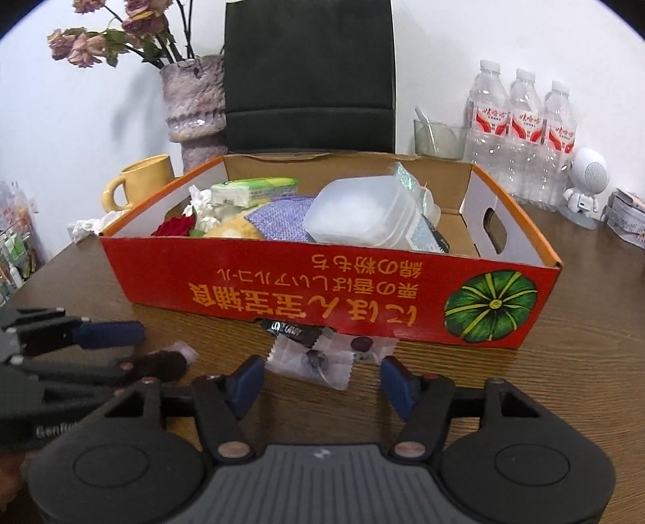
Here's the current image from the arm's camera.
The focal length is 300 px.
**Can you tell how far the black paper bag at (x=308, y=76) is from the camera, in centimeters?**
33.2 cm from the camera.

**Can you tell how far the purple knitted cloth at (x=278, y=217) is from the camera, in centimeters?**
19.8 cm from the camera.

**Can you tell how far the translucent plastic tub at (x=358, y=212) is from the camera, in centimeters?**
16.1 cm from the camera.

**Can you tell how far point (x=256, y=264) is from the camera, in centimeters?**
17.1 cm from the camera.

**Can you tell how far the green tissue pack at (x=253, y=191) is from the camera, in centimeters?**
22.1 cm from the camera.

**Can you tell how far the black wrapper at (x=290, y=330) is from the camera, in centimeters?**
19.4 cm from the camera.

